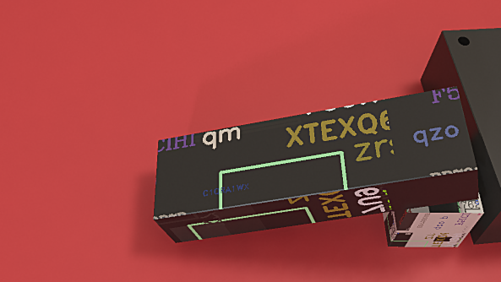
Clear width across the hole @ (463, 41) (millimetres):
8 mm
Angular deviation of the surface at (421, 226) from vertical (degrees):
0 deg
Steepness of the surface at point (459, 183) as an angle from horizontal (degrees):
90 deg
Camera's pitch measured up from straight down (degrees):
32 deg
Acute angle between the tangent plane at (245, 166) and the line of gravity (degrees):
70 deg
